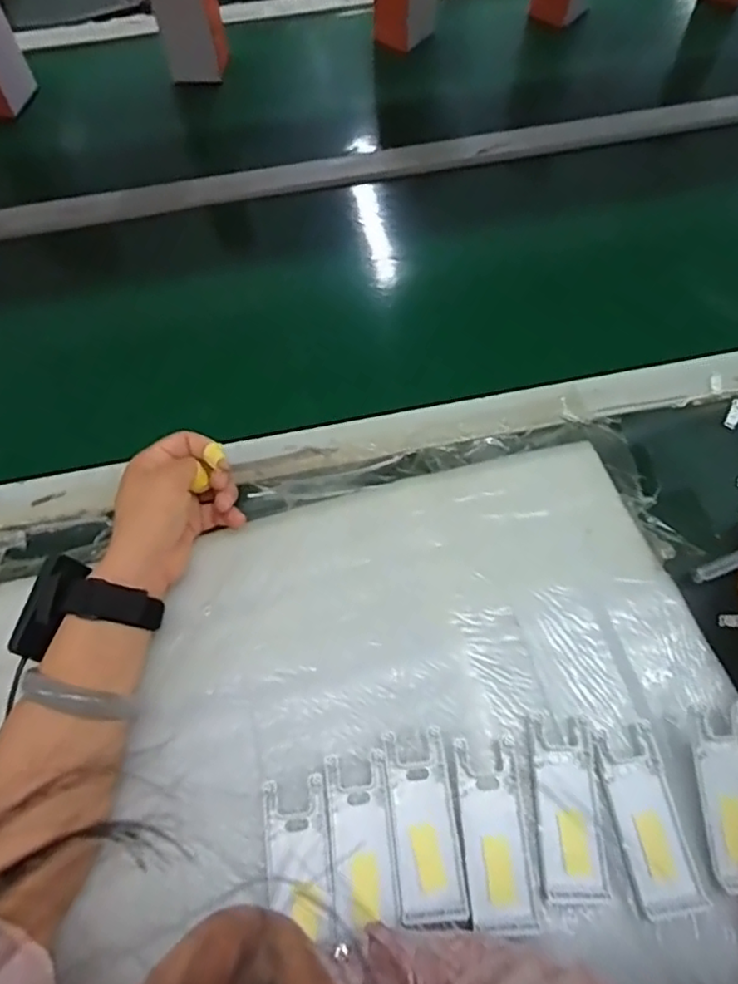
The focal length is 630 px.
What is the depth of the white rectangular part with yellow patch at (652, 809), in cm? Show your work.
Endpoints: (618, 729), (680, 917)
Physical size ≈ 12.3 cm
Size in the image = √((680 - 618)² + (917 - 729)²) = 198 px
Distance = focal length · physical size / size in the image = 630 · 12.3 / 198 = 39.1 cm
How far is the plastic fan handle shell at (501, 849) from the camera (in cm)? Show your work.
Endpoints: (492, 743), (518, 935)
Physical size ≈ 11.9 cm
Size in the image = √((518 - 492)² + (935 - 743)²) = 194 px
Distance = focal length · physical size / size in the image = 630 · 11.9 / 194 = 38.6 cm
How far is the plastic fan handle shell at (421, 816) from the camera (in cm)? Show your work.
Endpoints: (413, 733), (433, 926)
Physical size ≈ 12.2 cm
Size in the image = √((433 - 413)² + (926 - 733)²) = 194 px
Distance = focal length · physical size / size in the image = 630 · 12.2 / 194 = 39.6 cm
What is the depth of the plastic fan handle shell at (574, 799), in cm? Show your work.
Endpoints: (556, 723), (577, 903)
Physical size ≈ 11.3 cm
Size in the image = √((577 - 556)² + (903 - 723)²) = 181 px
Distance = focal length · physical size / size in the image = 630 · 11.3 / 181 = 39.3 cm
